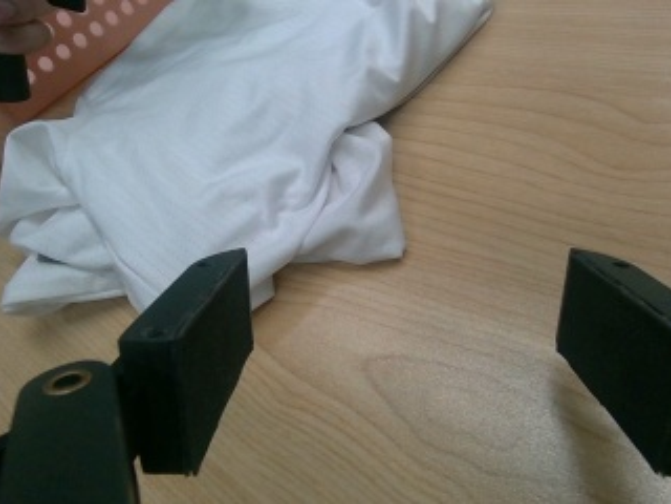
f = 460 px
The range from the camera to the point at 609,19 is 19.4 cm.
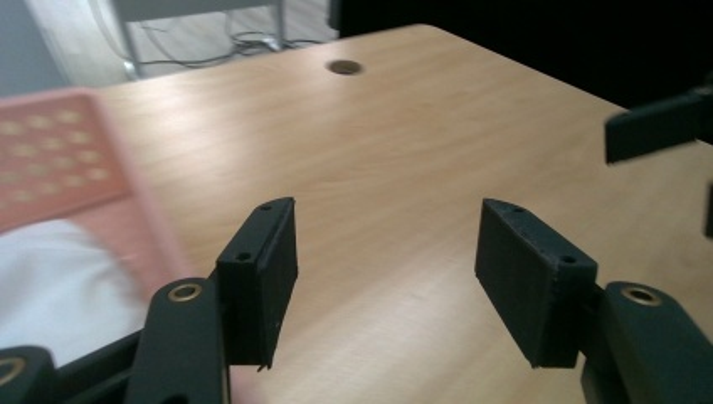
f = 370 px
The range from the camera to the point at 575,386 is 20.2 cm.
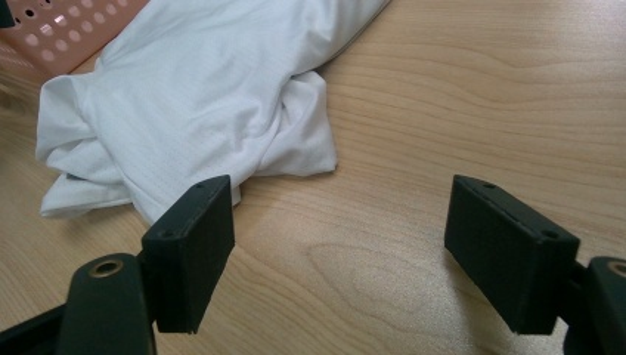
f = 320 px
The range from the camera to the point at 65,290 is 14.7 cm.
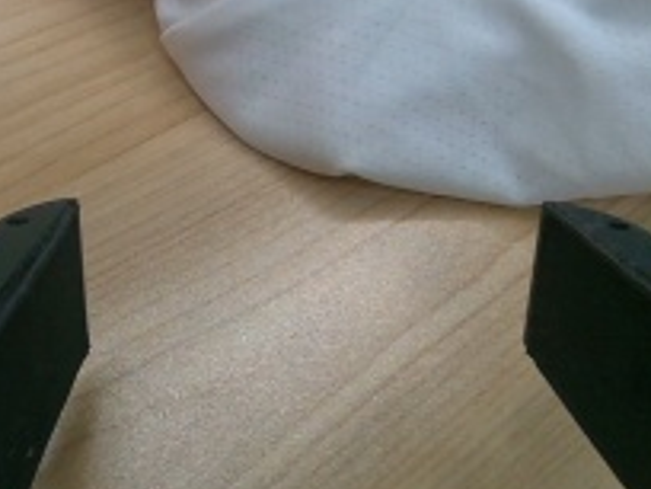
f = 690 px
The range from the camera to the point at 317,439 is 11.4 cm.
